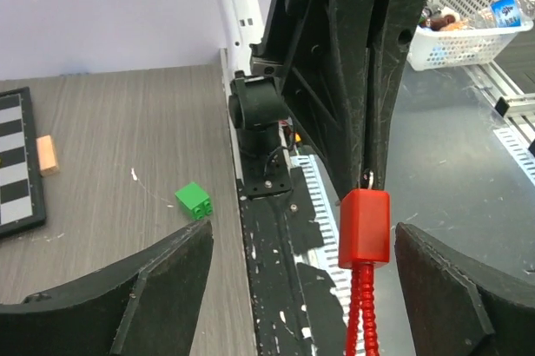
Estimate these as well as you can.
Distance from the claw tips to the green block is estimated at 39 centimetres.
